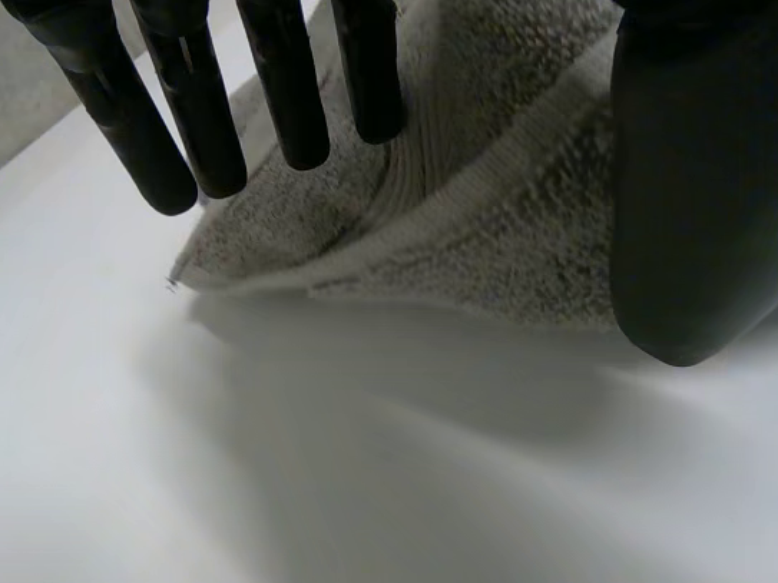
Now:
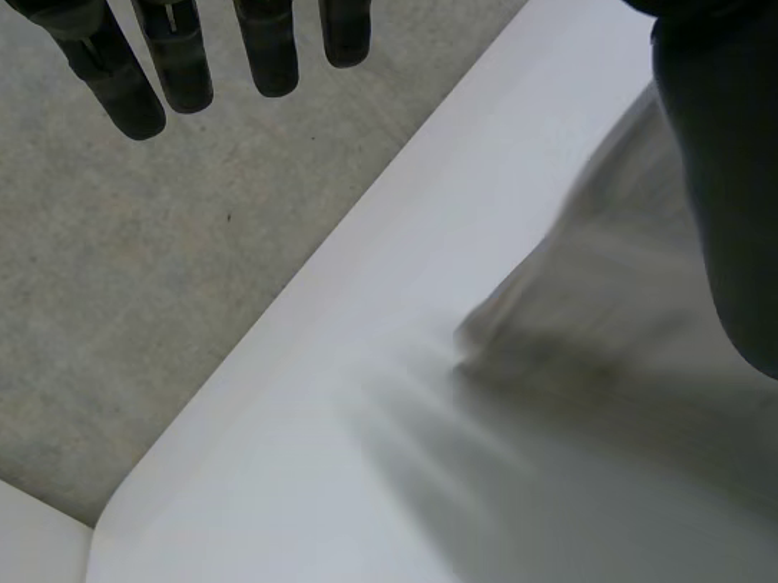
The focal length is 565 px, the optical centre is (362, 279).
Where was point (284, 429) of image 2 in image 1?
out of view
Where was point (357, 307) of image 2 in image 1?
[59, 193]
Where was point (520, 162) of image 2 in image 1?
[244, 64]
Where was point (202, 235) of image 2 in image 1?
out of view
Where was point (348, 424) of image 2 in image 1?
[27, 295]
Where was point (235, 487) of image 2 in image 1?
out of view
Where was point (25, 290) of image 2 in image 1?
out of view
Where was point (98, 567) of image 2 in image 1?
out of view
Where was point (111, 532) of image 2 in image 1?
out of view
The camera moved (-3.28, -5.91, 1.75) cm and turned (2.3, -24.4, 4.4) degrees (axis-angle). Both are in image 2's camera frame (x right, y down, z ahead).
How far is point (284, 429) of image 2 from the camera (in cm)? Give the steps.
In image 1: out of view, so can't triangulate
Depth: about 41.4 cm
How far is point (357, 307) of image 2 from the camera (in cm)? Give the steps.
In image 1: (59, 193)
Lens distortion: small
Without the rotation = (59, 193) rotated by (-2.3, 24.4, -4.4) degrees = (321, 237)
Disparity in y = 237 - 307 = -70 px
Pixels from centre = 237 - 279 = -42 px
Depth = (focal length * move down - pixels from centre * move ahead) / disparity = (565 * (-5.91) - (-42) * 1.75) / (-70) = (-3339.15 - (-73.5)) / (-70) = -3265.65 / (-70) = 46.7 cm
